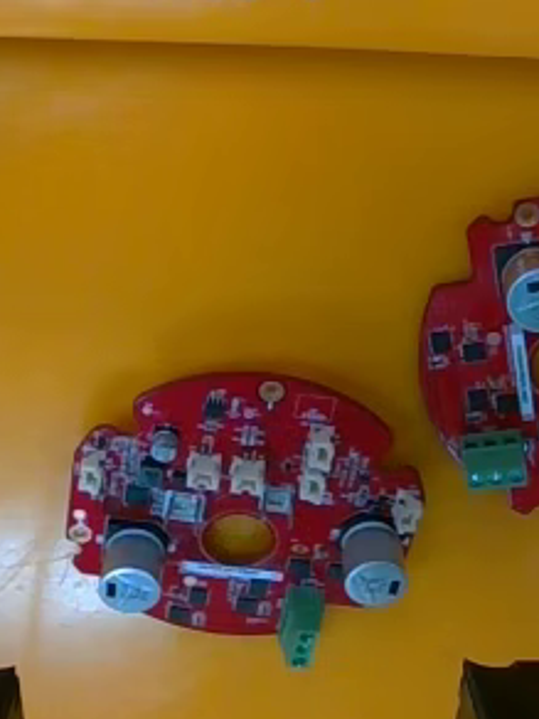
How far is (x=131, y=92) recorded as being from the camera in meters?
0.22

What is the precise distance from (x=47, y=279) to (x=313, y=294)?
0.219 feet

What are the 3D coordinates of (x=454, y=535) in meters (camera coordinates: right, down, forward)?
(0.051, 0.048, 0.280)

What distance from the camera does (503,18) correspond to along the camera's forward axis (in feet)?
0.51

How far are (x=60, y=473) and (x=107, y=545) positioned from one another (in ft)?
0.08

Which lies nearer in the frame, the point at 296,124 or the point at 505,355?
the point at 296,124

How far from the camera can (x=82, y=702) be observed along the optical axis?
30.3cm

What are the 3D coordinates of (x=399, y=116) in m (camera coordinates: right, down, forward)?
(0.031, -0.058, 0.225)

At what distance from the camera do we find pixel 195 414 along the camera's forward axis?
0.24 metres

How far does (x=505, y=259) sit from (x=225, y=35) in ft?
0.35

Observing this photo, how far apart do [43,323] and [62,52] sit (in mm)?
69

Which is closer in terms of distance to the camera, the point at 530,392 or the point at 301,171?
the point at 301,171

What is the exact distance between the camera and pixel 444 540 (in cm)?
28.0

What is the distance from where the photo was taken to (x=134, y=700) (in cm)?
30.3

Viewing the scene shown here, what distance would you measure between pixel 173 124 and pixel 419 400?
0.10 meters

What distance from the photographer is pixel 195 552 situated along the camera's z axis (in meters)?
0.27

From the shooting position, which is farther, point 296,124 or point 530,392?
point 530,392

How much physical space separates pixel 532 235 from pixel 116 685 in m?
0.18

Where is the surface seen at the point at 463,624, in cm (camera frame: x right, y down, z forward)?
(5.6, 7.6, 29.4)

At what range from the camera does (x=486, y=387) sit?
0.831ft

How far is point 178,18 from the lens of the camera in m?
0.15
